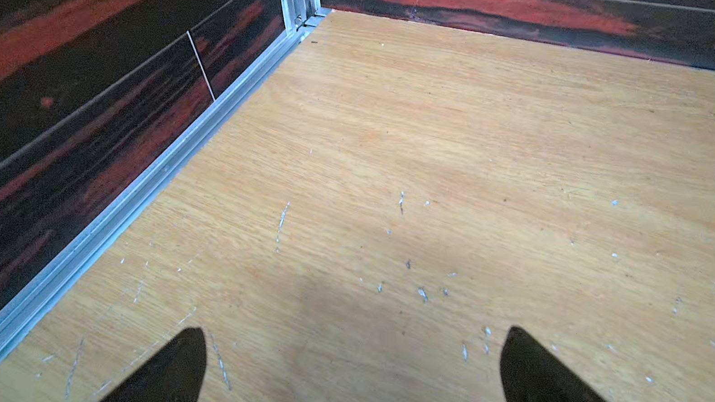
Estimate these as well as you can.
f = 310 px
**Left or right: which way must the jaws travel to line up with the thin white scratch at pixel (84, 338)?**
Left.

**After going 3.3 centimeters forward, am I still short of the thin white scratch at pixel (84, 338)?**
Yep.

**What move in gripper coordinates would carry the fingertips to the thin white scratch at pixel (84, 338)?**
14.7 centimeters left, then 6.7 centimeters down, then 5.0 centimeters forward.

